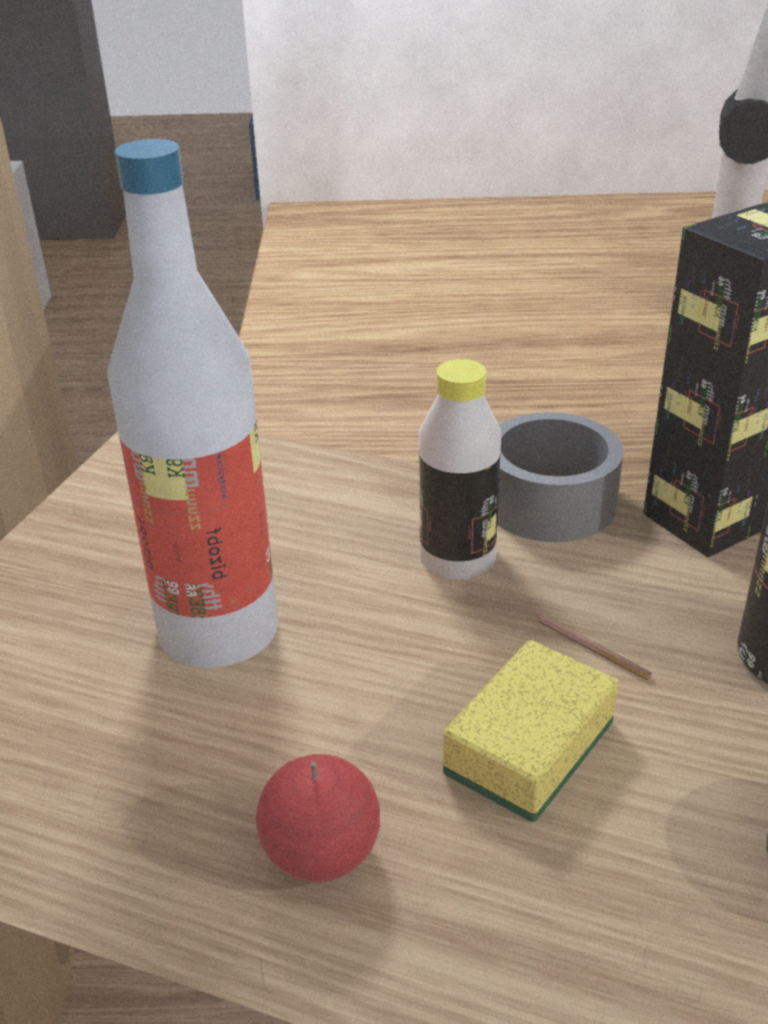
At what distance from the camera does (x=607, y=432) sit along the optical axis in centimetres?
78.1

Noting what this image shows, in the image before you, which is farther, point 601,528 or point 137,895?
point 601,528

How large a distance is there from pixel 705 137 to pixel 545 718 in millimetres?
941

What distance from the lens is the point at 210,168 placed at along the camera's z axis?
13.909 feet

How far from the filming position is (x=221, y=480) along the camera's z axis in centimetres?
59.1

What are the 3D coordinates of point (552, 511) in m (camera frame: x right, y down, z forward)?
(0.114, 0.000, 0.742)

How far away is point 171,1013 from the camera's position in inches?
56.25

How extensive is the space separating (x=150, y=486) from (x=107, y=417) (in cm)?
218.7

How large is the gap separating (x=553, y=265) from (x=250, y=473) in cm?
64.4

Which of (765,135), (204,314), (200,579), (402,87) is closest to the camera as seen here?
(204,314)

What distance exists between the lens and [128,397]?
1.844 ft

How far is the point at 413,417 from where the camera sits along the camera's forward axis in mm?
901

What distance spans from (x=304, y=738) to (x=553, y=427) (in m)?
0.316

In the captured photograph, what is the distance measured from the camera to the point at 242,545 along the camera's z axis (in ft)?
2.043

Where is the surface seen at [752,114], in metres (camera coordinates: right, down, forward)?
(0.310, -0.334, 0.918)

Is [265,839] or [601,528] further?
[601,528]

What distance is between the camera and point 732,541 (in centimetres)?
74.4

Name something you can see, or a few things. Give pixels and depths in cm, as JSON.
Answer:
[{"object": "bottle", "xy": [188, 432], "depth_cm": 56.7}]
